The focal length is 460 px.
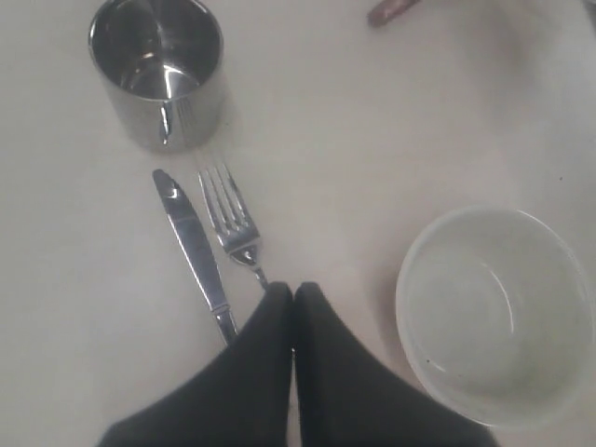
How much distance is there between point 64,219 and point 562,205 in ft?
1.15

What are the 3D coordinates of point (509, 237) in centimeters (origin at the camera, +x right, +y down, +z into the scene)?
(13.2, 2.1, 28.7)

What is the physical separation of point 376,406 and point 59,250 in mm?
261

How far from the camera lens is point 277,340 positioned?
8.5cm

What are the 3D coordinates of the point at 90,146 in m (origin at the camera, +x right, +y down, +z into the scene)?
(-0.132, -0.036, 0.295)

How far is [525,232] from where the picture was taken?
0.28 m

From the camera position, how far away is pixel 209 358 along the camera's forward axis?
0.27 metres

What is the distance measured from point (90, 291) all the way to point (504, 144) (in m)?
0.31

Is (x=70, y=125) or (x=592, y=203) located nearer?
(x=70, y=125)

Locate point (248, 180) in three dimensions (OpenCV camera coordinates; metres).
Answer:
(-0.033, -0.015, 0.309)

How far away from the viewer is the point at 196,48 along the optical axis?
270 mm

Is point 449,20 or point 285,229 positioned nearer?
point 285,229

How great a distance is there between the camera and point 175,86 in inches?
11.95

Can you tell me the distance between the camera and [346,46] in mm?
355

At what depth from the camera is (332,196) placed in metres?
0.32

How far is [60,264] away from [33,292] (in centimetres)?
2.1

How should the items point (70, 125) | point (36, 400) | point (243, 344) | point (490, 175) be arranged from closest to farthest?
point (243, 344) < point (36, 400) < point (70, 125) < point (490, 175)

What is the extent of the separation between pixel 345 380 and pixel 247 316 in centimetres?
22.1

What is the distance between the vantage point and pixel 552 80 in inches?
15.15

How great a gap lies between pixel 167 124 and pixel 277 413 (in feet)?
0.73

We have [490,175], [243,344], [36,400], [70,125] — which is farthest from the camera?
[490,175]

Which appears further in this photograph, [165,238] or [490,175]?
[490,175]

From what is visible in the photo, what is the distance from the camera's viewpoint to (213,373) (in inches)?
2.83
